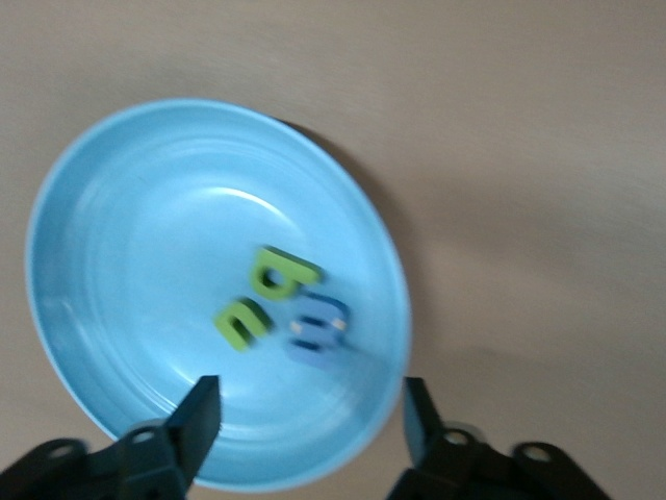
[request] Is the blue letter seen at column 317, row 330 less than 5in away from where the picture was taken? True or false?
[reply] False
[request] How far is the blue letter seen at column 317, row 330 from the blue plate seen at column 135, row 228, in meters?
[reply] Around 0.110m.
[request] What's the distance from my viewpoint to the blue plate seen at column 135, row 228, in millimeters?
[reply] Somewhere near 212mm.
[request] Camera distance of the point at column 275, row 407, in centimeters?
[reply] About 21.8cm.
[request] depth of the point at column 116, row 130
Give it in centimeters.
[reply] That's 18.4cm.
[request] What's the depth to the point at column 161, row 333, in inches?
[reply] Its depth is about 8.8in.
